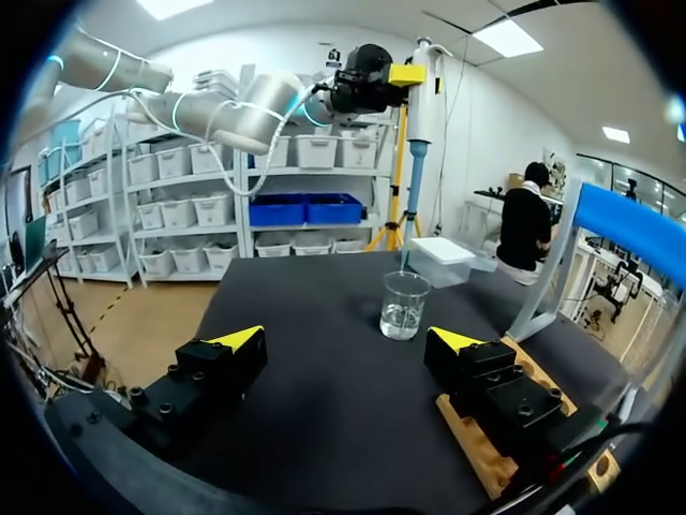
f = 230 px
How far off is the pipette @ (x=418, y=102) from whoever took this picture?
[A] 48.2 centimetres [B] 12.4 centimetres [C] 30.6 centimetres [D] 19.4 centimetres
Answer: D
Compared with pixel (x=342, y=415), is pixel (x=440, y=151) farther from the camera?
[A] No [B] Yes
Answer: B
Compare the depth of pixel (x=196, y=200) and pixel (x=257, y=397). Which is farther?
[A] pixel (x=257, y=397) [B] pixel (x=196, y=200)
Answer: B
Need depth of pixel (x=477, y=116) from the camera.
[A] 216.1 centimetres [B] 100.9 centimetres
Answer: A
